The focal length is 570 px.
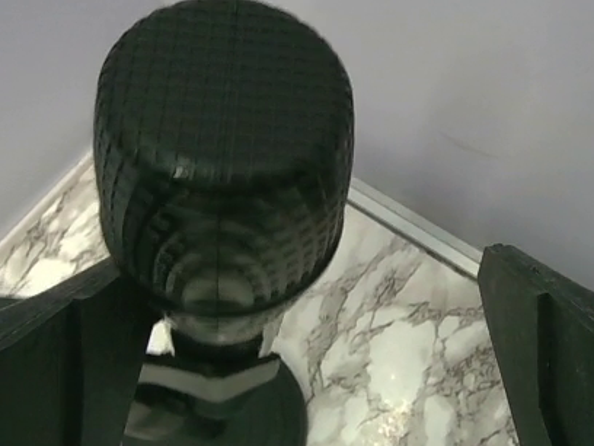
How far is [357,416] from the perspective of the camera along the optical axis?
35.2cm

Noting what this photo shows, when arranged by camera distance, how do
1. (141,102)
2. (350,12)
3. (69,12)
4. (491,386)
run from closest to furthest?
(141,102) → (350,12) → (491,386) → (69,12)

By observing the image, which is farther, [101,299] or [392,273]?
[392,273]

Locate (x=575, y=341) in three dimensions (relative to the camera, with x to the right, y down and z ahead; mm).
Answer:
(45, 19, 90)

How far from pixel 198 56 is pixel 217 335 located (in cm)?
5.2

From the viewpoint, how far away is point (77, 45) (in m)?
0.40

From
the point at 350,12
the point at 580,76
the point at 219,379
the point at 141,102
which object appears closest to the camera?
the point at 141,102

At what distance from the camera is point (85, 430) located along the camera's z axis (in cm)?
11.2

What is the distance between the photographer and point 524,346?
11.6 cm

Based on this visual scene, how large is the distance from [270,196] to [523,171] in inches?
10.56

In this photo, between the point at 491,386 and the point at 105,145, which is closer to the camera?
the point at 105,145

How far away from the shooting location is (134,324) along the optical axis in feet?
0.45

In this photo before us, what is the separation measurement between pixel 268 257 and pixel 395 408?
0.29 m

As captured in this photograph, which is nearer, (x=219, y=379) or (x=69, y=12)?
(x=219, y=379)

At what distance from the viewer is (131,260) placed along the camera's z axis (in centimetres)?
9.3

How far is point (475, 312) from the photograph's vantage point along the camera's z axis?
0.37 metres

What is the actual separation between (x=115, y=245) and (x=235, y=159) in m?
0.03

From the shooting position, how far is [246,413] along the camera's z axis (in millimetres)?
347

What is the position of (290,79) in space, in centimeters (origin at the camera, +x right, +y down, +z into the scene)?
(-0.1, -2.2, 8.6)

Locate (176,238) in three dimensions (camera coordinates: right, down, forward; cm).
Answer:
(-1.7, 0.2, 8.4)

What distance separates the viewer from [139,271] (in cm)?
9.4

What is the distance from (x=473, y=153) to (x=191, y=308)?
27.1cm

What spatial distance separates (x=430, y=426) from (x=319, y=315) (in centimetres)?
9.6
